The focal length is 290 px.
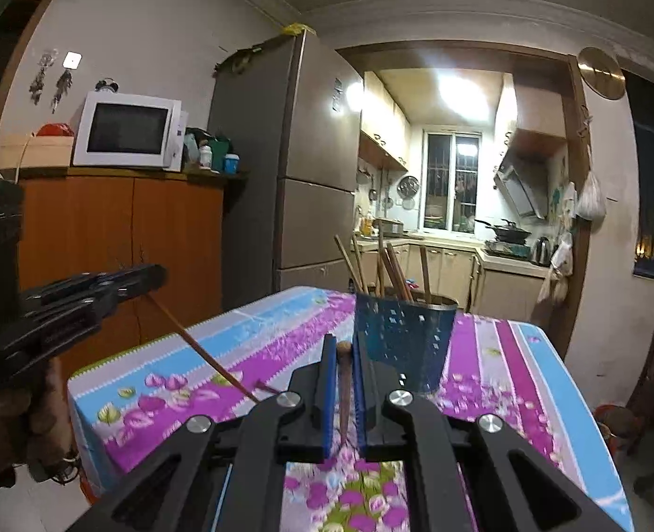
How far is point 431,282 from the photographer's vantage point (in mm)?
3164

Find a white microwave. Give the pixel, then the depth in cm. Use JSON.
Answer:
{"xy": [129, 128], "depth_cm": 67.9}

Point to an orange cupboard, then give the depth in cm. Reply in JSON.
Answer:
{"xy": [122, 230], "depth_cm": 73.9}

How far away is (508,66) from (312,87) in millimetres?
1296

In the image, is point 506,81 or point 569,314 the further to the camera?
point 506,81

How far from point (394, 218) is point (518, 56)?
8.817ft

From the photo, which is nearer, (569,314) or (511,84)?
(569,314)

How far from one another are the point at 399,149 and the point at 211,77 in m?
2.330

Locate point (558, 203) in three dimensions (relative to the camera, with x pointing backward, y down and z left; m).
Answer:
(-1.520, -0.460, -1.617)

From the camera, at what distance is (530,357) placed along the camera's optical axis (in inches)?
18.66

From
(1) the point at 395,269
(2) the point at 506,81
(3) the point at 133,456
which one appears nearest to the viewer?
(3) the point at 133,456

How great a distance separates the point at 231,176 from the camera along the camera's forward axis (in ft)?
3.480

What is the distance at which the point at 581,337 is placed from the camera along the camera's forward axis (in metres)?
1.076

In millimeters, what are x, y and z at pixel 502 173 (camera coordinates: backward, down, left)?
(-2394, -939, -1728)

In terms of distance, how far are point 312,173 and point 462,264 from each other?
239.5 centimetres

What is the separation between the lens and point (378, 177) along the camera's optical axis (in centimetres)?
355.3

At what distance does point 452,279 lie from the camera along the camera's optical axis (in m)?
3.036

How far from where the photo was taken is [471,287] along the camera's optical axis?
2.519m

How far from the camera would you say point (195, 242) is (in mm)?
1020
